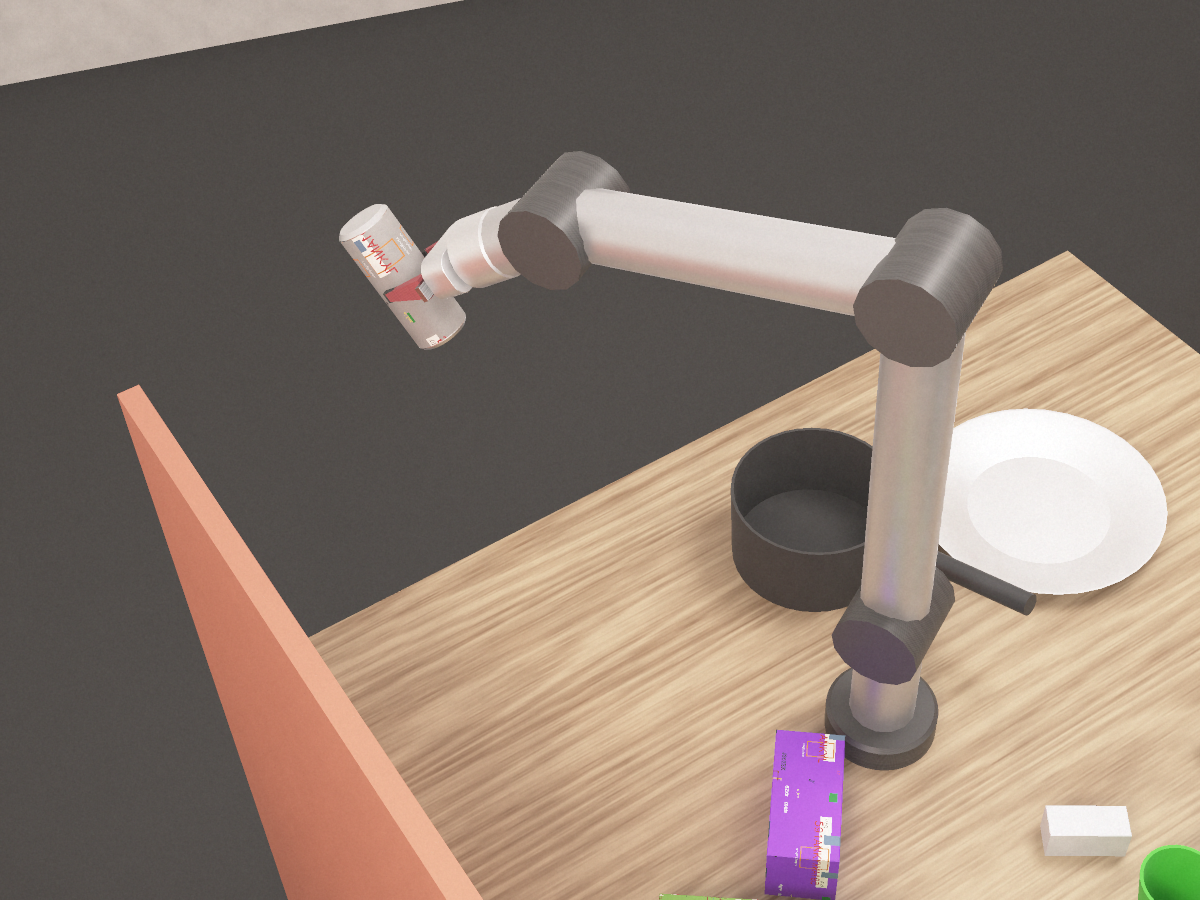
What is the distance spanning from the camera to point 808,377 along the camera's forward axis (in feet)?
9.688

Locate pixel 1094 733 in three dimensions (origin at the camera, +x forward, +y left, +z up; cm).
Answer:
(172.8, -47.2, -27.0)

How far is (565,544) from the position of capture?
191.1cm

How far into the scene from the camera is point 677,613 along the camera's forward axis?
72.61 inches

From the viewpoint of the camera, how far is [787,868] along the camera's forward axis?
62.53 inches

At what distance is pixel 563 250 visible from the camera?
4.858 feet

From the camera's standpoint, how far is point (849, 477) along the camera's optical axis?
191.2cm

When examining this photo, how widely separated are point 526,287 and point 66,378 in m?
0.786

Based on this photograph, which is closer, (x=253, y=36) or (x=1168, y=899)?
(x=1168, y=899)

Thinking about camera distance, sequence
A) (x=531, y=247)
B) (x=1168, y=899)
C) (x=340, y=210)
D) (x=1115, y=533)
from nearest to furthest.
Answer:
1. (x=531, y=247)
2. (x=1168, y=899)
3. (x=1115, y=533)
4. (x=340, y=210)

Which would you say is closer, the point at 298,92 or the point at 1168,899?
the point at 1168,899

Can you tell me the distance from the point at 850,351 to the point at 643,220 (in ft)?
5.228

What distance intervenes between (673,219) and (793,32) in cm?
229.1

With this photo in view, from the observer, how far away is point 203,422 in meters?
2.938

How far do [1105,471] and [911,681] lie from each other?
432mm

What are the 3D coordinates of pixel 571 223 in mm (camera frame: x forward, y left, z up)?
(1472, 23, 184)

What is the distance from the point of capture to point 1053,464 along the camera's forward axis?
1.955m

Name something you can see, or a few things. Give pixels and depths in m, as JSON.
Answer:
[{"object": "plate", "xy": [1049, 502], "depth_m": 1.919}, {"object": "box", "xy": [805, 815], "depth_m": 1.600}]
